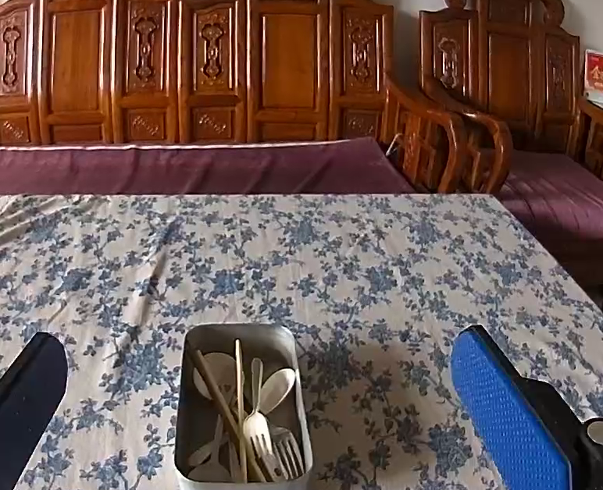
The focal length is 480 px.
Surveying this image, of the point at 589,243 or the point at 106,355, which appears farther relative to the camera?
the point at 589,243

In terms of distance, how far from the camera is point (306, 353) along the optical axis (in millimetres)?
588

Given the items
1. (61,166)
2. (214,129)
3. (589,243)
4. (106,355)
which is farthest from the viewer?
(214,129)

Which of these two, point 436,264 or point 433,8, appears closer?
point 436,264

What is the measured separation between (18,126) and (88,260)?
1.019 metres

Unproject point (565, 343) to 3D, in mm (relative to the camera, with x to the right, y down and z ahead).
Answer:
(383, 149, 612)

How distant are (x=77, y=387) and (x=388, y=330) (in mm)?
397

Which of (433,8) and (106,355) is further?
(433,8)

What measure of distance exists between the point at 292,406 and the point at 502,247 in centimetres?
52.5

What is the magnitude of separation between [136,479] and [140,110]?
1.280 m

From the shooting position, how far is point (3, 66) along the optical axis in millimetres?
1324

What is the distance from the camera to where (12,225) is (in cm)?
76.8

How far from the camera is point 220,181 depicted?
1233 millimetres

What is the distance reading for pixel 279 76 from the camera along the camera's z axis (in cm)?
146.8

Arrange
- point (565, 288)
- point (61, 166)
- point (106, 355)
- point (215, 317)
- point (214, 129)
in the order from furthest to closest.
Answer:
point (214, 129), point (61, 166), point (565, 288), point (215, 317), point (106, 355)

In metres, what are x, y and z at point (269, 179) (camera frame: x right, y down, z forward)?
(-0.086, -0.176, 1.275)

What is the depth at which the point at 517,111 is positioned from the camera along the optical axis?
5.233 ft

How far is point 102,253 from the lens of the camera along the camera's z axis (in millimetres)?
727

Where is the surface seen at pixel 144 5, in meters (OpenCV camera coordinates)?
(-0.493, -0.762, 1.335)

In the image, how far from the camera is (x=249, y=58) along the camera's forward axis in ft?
4.708

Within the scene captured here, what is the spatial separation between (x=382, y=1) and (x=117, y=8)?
0.889m

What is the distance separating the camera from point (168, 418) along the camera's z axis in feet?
1.569

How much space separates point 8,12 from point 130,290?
1.281 meters
